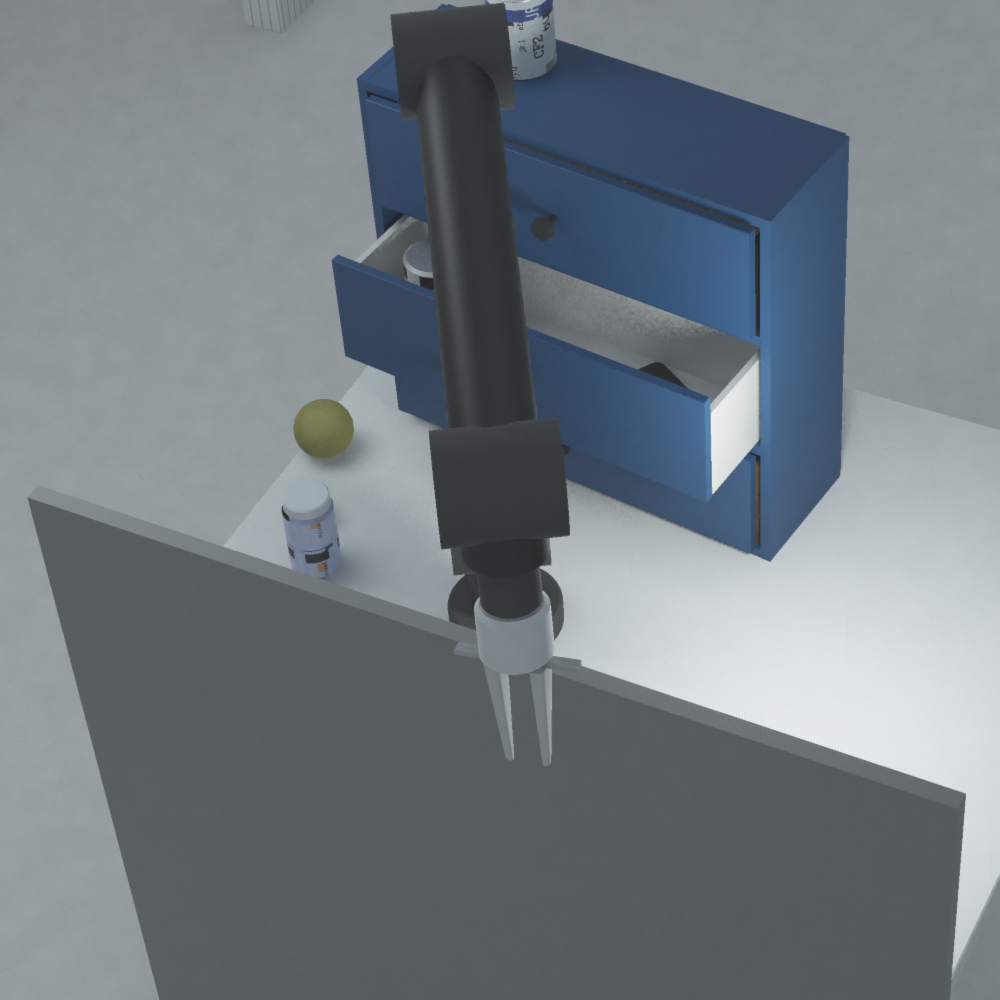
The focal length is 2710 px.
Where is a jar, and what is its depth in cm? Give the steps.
Position in the image: (311, 528)
Endpoints: (285, 533), (336, 525)
Apparent size = sqrt((336 - 285)**2 + (533 - 525)**2) = 52 px
True size ~ 6.0 cm
Depth = focal length * true size / apparent size = 2710 * 6.0 / 52 = 312.7 cm
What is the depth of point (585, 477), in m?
3.212
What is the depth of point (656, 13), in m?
5.024
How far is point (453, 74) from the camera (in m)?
2.504
